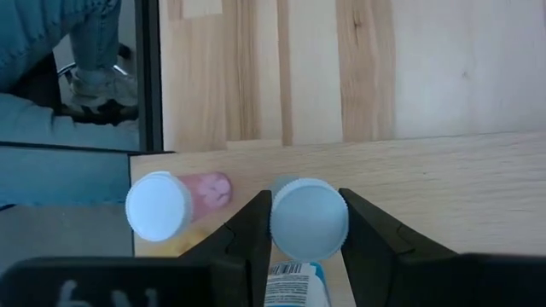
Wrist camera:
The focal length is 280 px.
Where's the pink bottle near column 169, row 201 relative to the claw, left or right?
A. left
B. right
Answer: A. left
